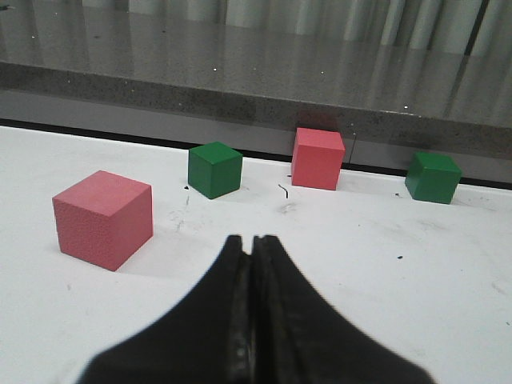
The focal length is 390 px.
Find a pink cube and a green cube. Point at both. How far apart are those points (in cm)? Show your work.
Pink cube: pixel (104, 214), depth ~ 32.6 cm
Green cube: pixel (214, 163), depth ~ 45.2 cm
Gap across the image ~ 8.9 cm
Depth gap = 45.2 - 32.6 = 12.6 cm
Straight-line distance = sqrt(gap across the image**2 + depth gap**2) = sqrt(8.9**2 + 12.6**2) = 15.4 cm
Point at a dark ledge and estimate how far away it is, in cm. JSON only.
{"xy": [395, 99], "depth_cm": 59.7}
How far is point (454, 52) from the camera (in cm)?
109.0
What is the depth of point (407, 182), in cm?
55.2
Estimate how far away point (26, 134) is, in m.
0.577
